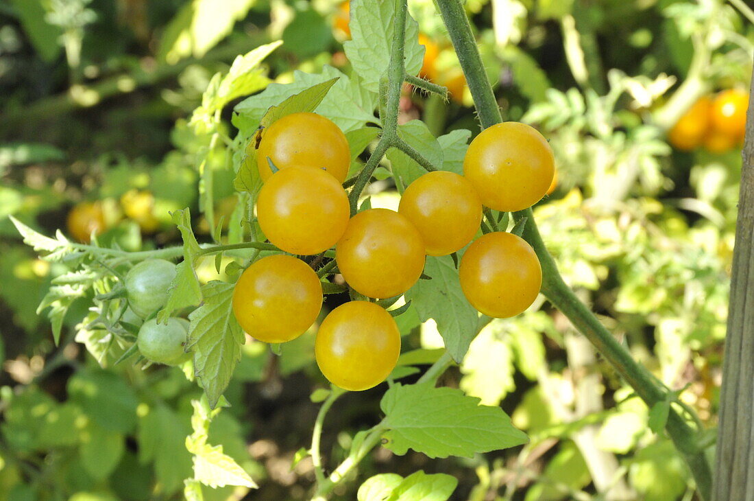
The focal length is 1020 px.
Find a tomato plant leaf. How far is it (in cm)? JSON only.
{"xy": [443, 423], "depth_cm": 32.5}
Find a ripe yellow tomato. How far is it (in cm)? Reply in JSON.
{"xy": [510, 166], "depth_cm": 26.9}
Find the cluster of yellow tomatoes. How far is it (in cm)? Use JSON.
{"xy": [382, 240], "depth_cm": 25.8}
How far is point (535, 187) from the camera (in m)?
0.274
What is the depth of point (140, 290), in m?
0.293
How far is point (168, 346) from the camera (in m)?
0.291
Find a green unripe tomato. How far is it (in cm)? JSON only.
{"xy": [149, 286], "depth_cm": 29.3}
